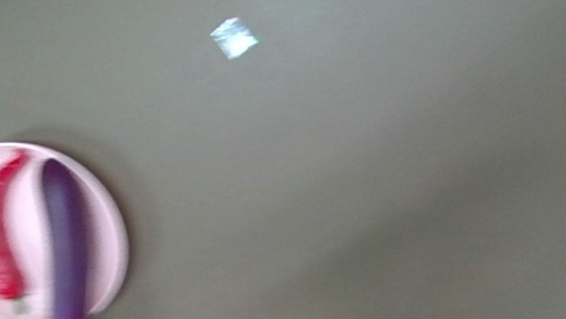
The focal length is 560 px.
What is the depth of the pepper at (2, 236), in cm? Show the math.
True size ≈ 13.9 cm
Opposite edges: (1, 297), (5, 163)
Apparent size = √((5 - 1)² + (297 - 163)²) = 134 px
Depth = focal length × true size / apparent size = 560 × 13.9 / 134 = 58.1 cm
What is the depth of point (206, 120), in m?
0.536
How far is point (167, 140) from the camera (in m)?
0.544
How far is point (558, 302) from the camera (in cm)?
57.1
